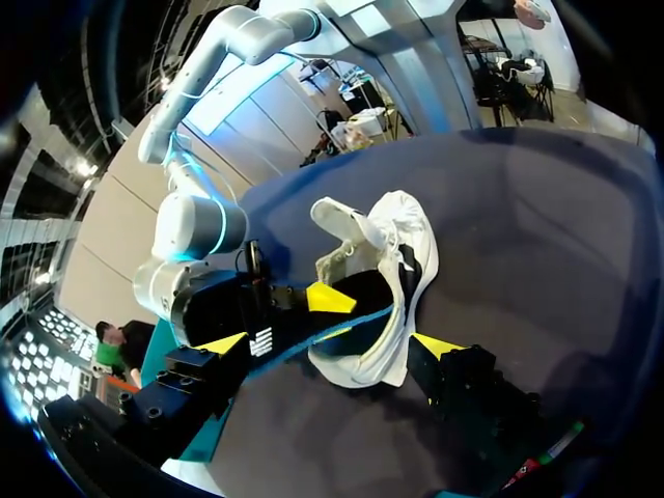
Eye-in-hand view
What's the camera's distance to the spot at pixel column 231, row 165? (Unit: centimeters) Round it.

Approximately 197 centimeters.

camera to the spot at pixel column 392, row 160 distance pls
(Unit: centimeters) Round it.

Approximately 47 centimeters.

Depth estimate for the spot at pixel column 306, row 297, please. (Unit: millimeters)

Approximately 179 millimeters.

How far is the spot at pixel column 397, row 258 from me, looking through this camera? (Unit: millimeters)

Approximately 229 millimeters.

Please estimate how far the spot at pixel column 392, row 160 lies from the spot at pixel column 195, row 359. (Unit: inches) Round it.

Approximately 21 inches.

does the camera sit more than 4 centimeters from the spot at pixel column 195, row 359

Yes.

